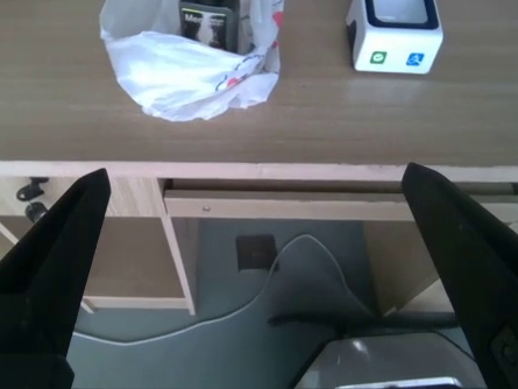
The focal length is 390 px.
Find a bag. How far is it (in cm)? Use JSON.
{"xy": [186, 79], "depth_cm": 40.1}
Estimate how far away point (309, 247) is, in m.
1.090
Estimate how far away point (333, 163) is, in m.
0.403
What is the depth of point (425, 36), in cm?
43.8
